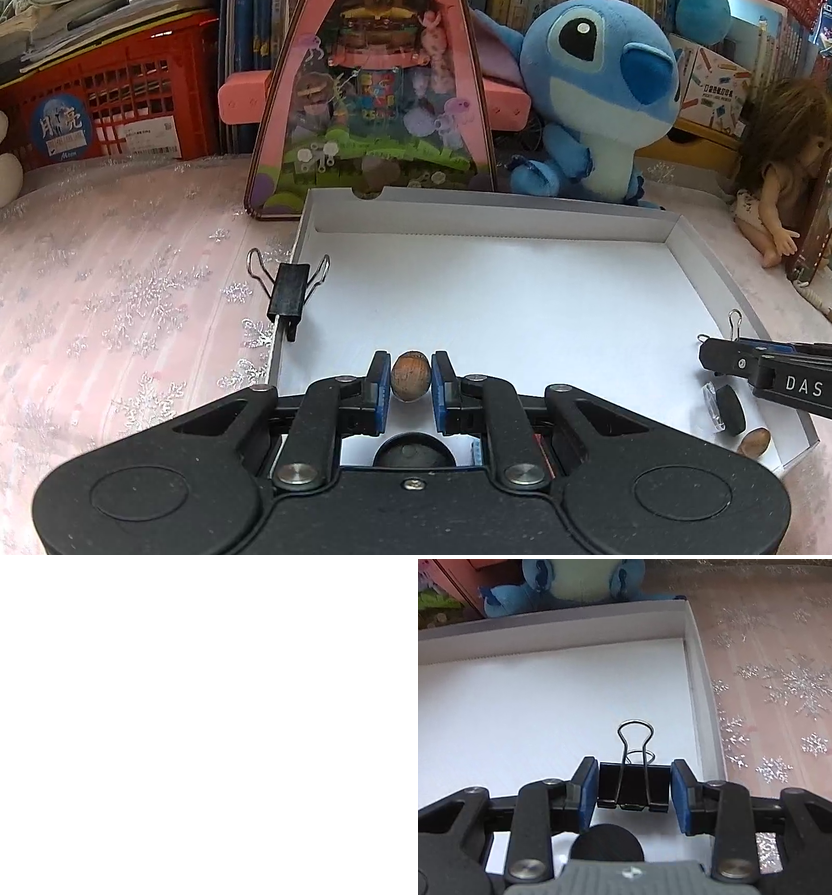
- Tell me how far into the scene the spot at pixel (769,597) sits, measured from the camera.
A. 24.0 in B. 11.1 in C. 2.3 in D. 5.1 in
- B. 11.1 in
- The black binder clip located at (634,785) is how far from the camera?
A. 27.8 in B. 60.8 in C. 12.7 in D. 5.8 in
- D. 5.8 in
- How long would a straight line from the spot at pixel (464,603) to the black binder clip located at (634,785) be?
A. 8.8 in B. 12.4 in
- A. 8.8 in
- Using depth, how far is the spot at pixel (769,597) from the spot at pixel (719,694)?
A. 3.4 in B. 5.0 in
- B. 5.0 in
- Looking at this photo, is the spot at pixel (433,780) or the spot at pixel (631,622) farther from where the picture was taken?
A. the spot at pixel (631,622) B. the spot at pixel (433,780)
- A. the spot at pixel (631,622)
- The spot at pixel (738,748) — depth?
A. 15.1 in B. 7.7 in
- B. 7.7 in
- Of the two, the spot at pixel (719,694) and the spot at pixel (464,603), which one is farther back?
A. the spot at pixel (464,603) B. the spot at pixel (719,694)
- A. the spot at pixel (464,603)
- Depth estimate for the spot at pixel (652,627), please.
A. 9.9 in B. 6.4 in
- A. 9.9 in
